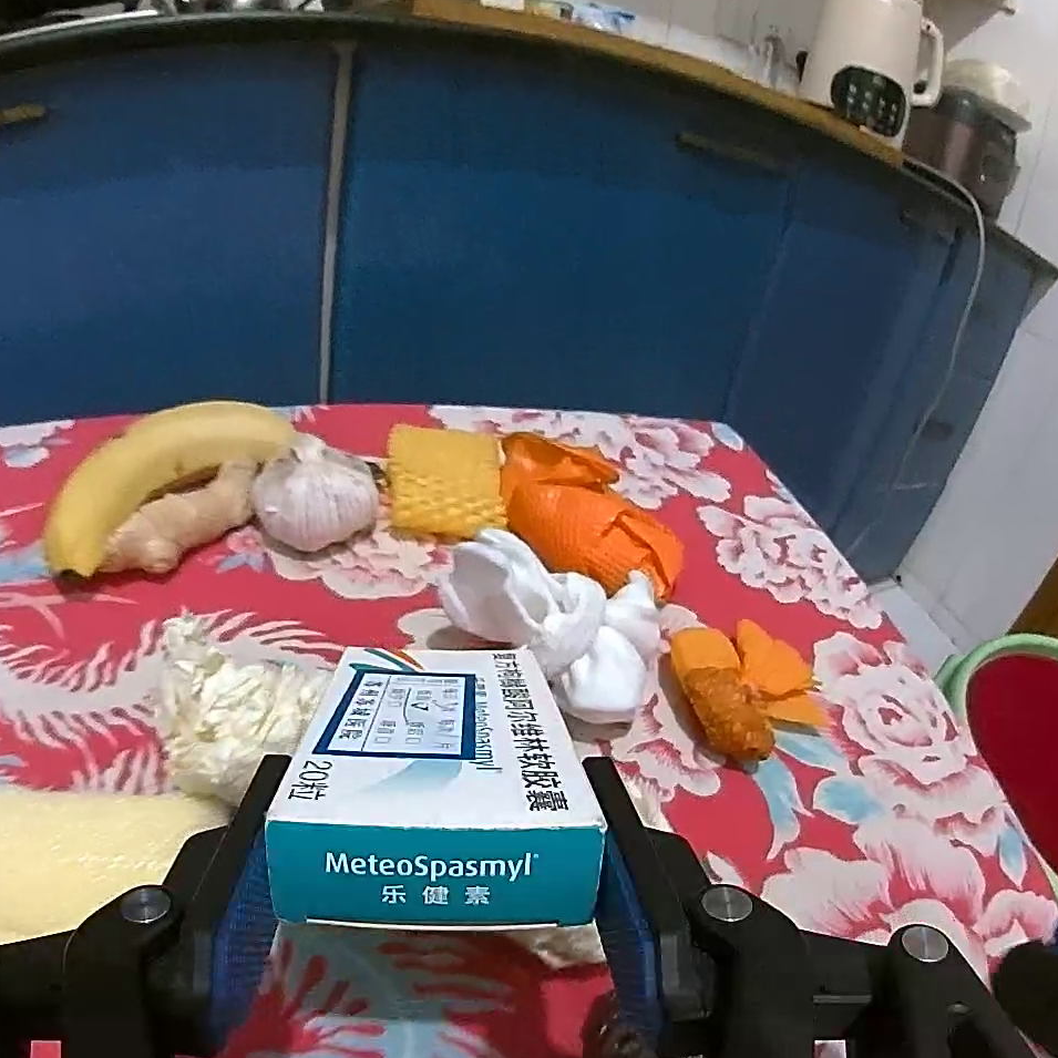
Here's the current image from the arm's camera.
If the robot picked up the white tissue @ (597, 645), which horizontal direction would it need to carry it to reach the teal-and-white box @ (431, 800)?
left
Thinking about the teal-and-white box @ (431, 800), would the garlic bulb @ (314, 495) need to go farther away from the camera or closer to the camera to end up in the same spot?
closer
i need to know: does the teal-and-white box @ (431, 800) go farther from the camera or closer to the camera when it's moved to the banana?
farther
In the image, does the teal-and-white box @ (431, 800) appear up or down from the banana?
down
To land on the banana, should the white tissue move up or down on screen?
up
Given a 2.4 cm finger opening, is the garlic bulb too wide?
yes
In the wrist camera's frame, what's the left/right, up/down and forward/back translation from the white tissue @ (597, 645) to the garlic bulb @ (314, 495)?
left by 10.6 cm, up by 5.8 cm, forward by 4.5 cm
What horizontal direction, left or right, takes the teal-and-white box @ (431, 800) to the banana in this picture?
left
